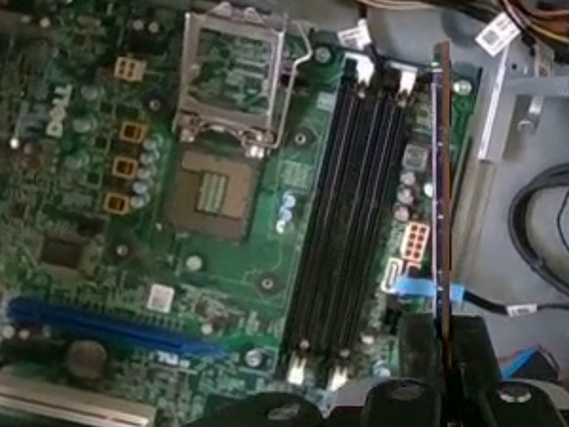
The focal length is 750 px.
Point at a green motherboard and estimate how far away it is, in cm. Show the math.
Pixel: (128, 211)
Endpoints: (99, 394), (182, 12)
Span in the image = sqrt((182 - 99)^2 + (394 - 12)^2) = 391 px
Actual span: about 19.8 cm
Distance = focal length * actual span / span in the image = 750 * 19.8 / 391 = 38.0 cm
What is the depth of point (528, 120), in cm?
38.9
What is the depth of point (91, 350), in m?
0.373
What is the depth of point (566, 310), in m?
0.377
